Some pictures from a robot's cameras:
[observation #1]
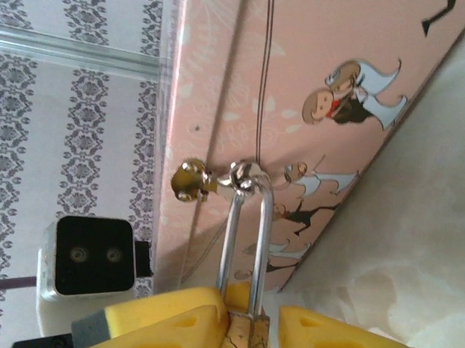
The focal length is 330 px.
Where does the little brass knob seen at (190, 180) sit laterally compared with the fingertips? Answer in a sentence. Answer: The arm's lateral step to align the jaws with the little brass knob seen at (190, 180) is 0.9 inches left.
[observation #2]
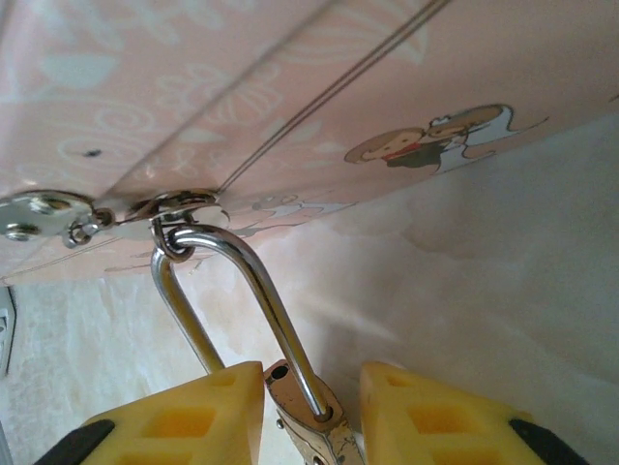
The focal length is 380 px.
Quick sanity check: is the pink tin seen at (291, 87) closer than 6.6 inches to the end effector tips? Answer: yes
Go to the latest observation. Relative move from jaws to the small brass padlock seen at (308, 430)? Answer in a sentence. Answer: For the jaws to reach the small brass padlock seen at (308, 430), they need to travel 0.0 inches left, 0.5 inches down and 0.2 inches back.
